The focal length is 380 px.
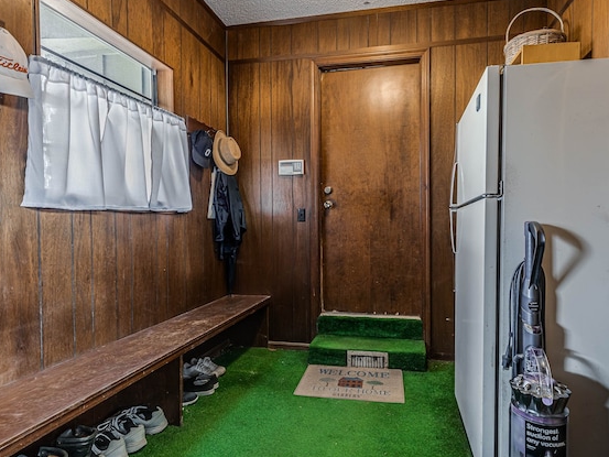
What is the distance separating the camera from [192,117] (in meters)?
2.83

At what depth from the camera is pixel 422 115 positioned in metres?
2.98

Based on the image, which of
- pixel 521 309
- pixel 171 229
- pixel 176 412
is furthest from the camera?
pixel 171 229

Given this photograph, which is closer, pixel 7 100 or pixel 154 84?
pixel 7 100

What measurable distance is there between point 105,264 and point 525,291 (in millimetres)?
1915

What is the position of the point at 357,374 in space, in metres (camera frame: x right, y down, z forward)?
(0.37, 1.02, 2.66)

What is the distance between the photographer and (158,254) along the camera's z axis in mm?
2431

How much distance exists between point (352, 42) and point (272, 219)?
62.0 inches

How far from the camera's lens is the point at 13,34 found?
1.56m

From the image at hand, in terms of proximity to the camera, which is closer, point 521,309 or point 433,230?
point 521,309

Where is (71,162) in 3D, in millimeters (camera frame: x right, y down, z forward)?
(-1043, -294, 1743)

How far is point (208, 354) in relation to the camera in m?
2.96

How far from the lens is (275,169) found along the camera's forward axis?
3.28 m

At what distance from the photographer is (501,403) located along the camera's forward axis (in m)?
1.38

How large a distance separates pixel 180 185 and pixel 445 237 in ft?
6.52

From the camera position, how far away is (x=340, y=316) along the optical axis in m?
3.14

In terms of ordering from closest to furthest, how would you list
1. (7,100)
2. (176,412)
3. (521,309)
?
(521,309) → (7,100) → (176,412)

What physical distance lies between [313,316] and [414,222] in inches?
44.7

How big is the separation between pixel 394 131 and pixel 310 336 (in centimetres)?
183

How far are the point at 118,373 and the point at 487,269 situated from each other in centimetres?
153

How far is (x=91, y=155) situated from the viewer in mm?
1851

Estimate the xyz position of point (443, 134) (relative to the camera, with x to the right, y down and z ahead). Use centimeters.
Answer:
(107, -72, 296)

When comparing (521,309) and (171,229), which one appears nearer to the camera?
(521,309)
